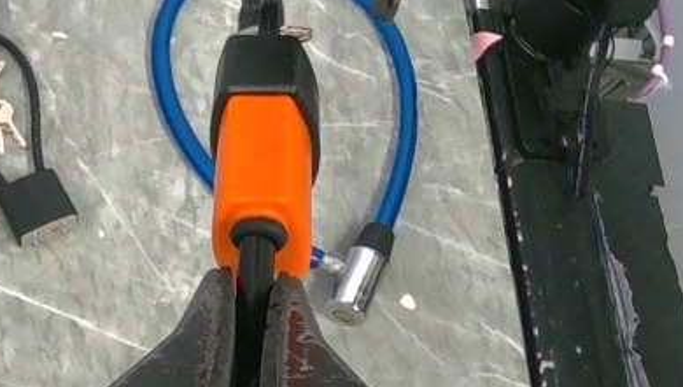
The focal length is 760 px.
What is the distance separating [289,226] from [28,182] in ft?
0.97

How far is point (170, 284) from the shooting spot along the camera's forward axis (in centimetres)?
41.4

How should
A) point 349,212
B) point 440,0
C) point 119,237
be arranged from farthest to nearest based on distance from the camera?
point 440,0
point 349,212
point 119,237

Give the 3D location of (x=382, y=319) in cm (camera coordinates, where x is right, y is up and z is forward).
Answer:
(2.3, -7.4, 44.5)

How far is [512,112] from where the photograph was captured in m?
0.53

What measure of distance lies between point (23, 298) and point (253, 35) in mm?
285

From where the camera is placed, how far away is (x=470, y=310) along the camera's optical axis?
0.47m

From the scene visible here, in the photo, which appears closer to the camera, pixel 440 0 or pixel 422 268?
pixel 422 268

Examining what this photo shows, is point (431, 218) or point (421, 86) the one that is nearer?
point (431, 218)

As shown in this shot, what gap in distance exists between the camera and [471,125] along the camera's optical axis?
519 mm

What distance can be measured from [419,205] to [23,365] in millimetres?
249

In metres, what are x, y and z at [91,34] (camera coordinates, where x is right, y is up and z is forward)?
(-0.154, 0.098, 0.456)

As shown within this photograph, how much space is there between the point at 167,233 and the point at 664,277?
1.074ft

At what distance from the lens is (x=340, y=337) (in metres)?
0.43

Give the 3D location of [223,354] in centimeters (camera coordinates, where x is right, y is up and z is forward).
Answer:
(-1.6, -2.1, 9.9)

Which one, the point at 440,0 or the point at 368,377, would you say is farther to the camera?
the point at 440,0

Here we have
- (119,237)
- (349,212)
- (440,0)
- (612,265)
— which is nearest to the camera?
(119,237)

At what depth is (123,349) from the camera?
0.39 m

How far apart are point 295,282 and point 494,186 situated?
388 millimetres

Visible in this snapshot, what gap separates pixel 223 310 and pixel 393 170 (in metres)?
0.37

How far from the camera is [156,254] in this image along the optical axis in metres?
0.42

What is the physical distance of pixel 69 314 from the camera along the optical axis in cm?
39.1

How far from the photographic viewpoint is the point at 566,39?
51.9 centimetres
